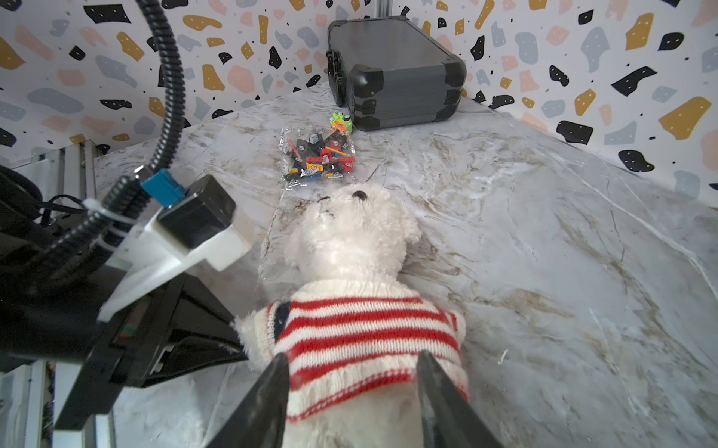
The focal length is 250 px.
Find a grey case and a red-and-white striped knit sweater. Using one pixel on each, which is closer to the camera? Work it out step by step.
Grey case: pixel (397, 78), depth ≈ 43.0 cm
Red-and-white striped knit sweater: pixel (352, 332), depth ≈ 17.3 cm
Comparison: 17.3 < 43.0
Closer: red-and-white striped knit sweater
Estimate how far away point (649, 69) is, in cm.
37.9
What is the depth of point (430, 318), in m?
0.183
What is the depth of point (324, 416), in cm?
15.2
